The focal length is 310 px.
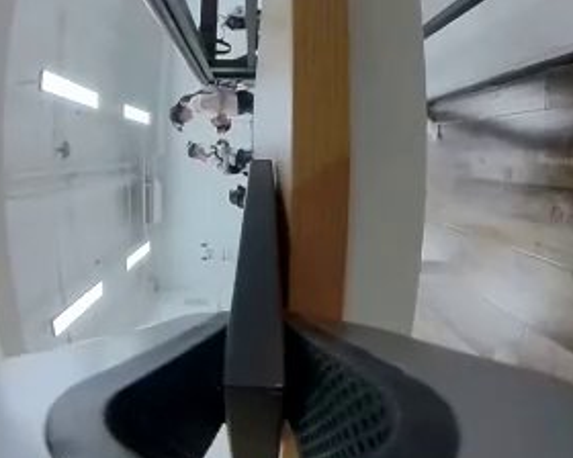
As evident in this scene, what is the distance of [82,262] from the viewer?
13.871 feet

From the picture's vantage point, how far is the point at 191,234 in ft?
21.334

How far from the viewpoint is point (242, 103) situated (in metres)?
2.689

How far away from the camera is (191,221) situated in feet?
21.190

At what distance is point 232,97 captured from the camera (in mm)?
2652

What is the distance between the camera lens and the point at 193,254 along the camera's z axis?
6.564m

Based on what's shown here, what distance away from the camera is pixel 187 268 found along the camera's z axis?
6.614m

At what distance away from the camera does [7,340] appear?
138.5 centimetres

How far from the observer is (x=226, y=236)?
6.554 m
